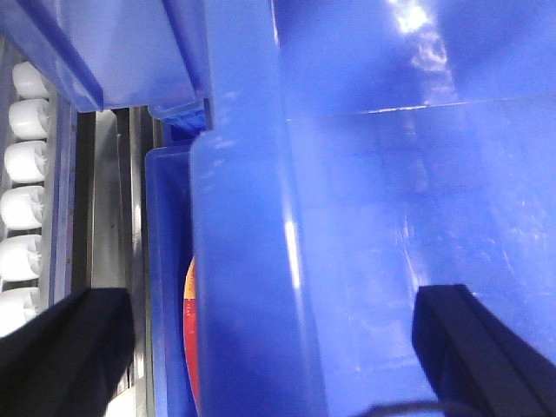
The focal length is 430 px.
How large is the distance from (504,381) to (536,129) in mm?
274

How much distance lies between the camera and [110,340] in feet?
0.314

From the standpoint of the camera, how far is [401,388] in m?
0.242

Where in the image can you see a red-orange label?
(188,330)

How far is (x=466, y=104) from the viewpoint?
302 millimetres

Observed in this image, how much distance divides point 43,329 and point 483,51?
26.3cm

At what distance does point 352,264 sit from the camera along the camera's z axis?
10.49 inches

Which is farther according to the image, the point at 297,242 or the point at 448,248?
the point at 448,248

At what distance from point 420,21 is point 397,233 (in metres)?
0.125

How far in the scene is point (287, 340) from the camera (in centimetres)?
9.1

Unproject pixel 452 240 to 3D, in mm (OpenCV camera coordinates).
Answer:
(116, 32, 273)

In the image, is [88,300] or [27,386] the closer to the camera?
[27,386]

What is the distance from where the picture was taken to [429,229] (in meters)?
0.274

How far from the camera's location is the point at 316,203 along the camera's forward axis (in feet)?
0.909

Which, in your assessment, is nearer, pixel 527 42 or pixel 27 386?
pixel 27 386

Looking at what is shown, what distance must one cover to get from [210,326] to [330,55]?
0.603 ft

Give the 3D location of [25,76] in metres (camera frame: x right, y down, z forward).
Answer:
(-0.192, -0.091, 0.346)

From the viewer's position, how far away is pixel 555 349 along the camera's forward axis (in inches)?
9.70
